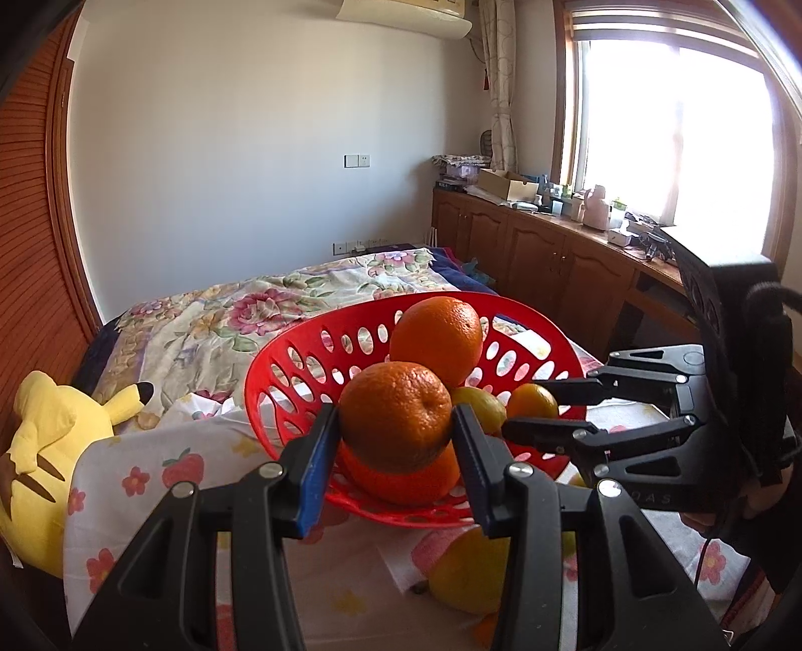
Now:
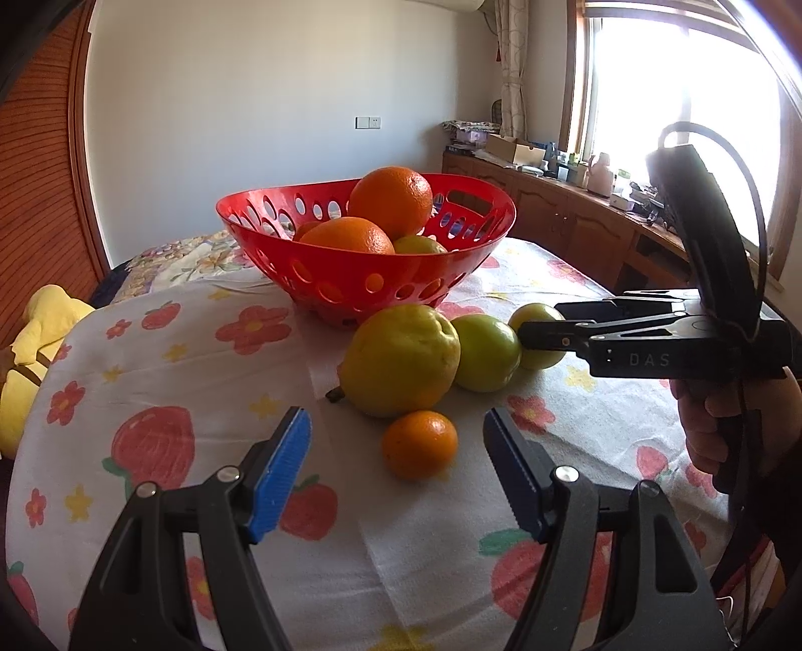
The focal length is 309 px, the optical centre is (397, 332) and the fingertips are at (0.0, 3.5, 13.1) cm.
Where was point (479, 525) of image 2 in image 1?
out of view
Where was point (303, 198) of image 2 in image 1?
[328, 330]
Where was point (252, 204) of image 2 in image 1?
[276, 359]
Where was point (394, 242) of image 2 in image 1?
[453, 399]
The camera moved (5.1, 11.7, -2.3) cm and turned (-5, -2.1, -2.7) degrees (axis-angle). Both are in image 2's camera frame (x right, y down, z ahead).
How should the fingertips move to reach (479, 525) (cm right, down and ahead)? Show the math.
Match in image 1: out of view, so can't triangulate
Depth by eye ≈ 12.8 cm
Right of the camera ≈ 4.1 cm
Down from the camera ≈ 9.6 cm
Offset = (right, down, depth) − fingertips = (4.1, 9.6, 12.8) − (0.0, 3.5, 13.1) = (4.1, 6.1, -0.3) cm
Between the fingers? no
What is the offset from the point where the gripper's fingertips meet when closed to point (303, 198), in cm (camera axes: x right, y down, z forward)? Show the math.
Match in image 1: (328, 330)
Lens distortion: too large to triangulate
Depth by eye ≈ 30.1 cm
Right of the camera ≈ -10.3 cm
Down from the camera ≈ -14.6 cm
Offset = (right, down, depth) − fingertips = (-10.3, -14.6, 30.1) − (0.0, 3.5, 13.1) = (-10.3, -18.1, 17.0) cm
Between the fingers? no
